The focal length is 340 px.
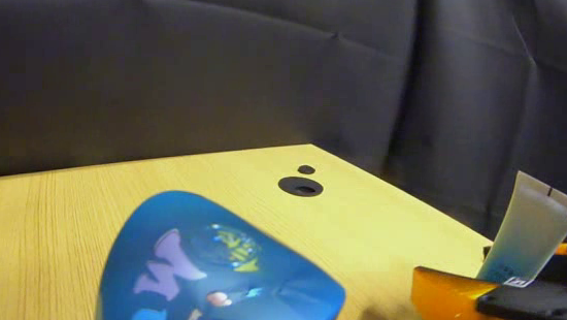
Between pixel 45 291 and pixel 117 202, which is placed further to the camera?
pixel 117 202

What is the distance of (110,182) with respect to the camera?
0.337 m

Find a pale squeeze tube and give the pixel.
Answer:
[532,227]

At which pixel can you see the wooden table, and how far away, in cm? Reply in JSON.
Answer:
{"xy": [11, 244], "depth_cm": 20.0}

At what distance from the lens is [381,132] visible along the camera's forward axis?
0.642 metres

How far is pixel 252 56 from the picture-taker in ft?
1.334

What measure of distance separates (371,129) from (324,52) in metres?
0.212

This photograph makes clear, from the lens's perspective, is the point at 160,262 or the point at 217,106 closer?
the point at 160,262

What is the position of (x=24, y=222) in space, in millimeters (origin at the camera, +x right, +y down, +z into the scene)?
(-233, 61, 232)

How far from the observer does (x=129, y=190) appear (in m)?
0.326

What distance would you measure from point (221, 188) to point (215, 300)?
1.014 feet

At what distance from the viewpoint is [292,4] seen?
0.400m

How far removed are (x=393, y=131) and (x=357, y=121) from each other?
0.389ft

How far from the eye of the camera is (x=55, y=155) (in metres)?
0.322

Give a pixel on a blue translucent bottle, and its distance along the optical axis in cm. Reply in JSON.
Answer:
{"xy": [207, 305], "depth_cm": 5.8}

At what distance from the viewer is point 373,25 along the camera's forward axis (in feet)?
1.675

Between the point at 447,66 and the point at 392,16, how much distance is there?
163mm

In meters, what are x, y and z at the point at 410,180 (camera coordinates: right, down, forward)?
(0.272, 0.042, 0.672)

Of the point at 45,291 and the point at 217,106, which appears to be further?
the point at 217,106

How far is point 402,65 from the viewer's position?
598mm
